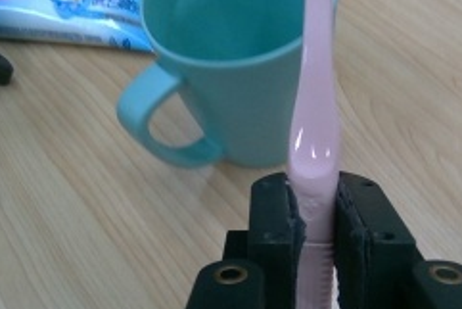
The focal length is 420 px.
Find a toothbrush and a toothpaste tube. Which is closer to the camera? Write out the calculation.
Toothbrush: pixel (313, 150), depth ≈ 9.6 cm
Toothpaste tube: pixel (85, 16), depth ≈ 29.3 cm
Compare the depths: 9.6 < 29.3
Closer: toothbrush
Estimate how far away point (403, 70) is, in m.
0.276
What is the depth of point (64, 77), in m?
0.299
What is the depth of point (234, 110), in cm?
18.5
